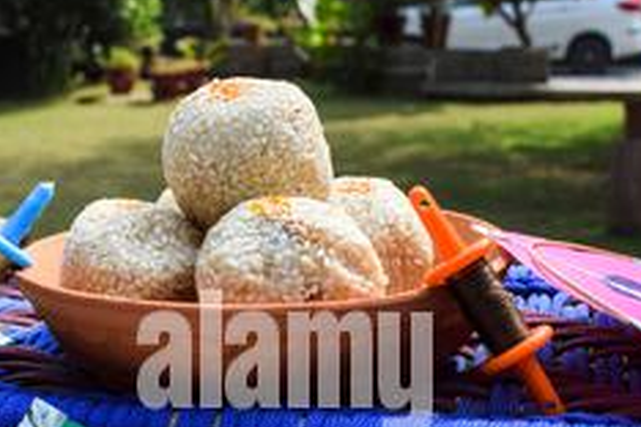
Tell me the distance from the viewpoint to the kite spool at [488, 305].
approximately 72.9 cm
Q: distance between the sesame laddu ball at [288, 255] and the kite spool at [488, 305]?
approximately 7.8 cm
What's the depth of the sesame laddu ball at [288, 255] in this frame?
approximately 72.2 cm
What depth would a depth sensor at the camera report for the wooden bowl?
approximately 71.2 cm
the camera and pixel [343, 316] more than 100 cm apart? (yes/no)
no
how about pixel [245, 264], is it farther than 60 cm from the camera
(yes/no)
yes
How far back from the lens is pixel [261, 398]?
approximately 73.1 cm
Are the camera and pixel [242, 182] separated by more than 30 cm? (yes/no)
yes
